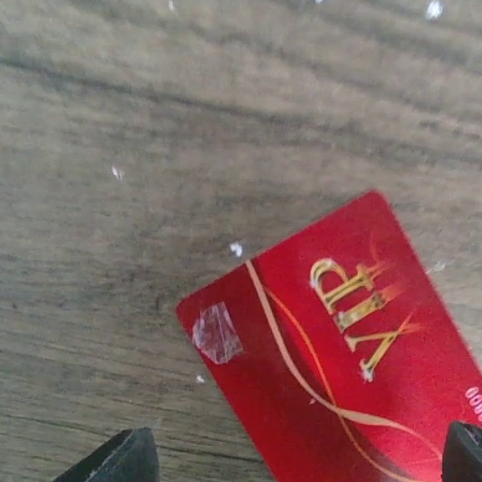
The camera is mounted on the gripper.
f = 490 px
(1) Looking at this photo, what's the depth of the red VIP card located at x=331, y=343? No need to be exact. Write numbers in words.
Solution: Eleven centimetres
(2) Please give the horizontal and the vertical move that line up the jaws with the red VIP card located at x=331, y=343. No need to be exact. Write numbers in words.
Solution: Right by one centimetre, then up by one centimetre
